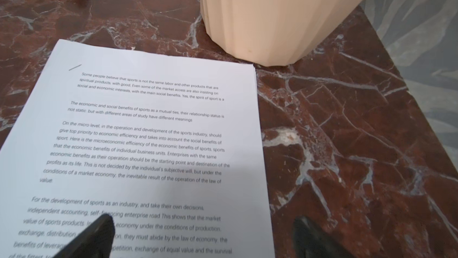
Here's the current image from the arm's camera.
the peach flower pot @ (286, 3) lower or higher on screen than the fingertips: higher
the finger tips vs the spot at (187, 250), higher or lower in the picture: higher
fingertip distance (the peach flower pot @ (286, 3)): 15.7 centimetres
